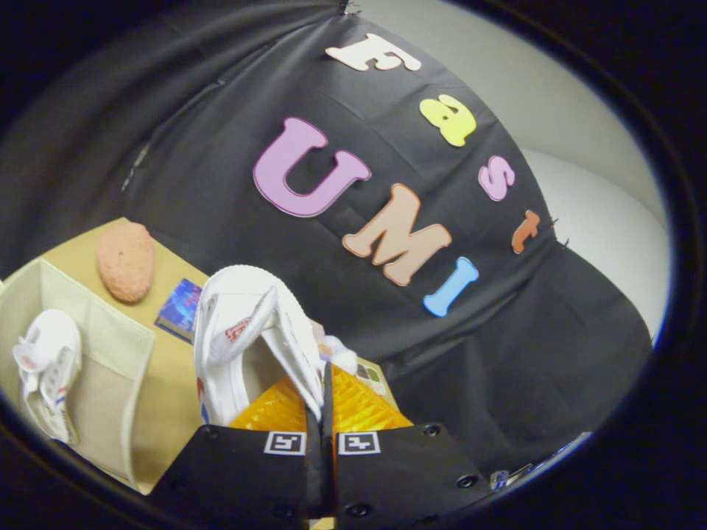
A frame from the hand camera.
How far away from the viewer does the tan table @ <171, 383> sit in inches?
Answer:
Roughly 10.6 inches.
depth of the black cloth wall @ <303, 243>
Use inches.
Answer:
Roughly 29.6 inches.
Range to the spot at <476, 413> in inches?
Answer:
Roughly 30.7 inches.
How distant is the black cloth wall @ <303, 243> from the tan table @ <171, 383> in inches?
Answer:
Roughly 23.2 inches.
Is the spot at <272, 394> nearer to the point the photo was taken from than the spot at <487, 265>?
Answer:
Yes.
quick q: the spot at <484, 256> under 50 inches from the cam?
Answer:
Yes.
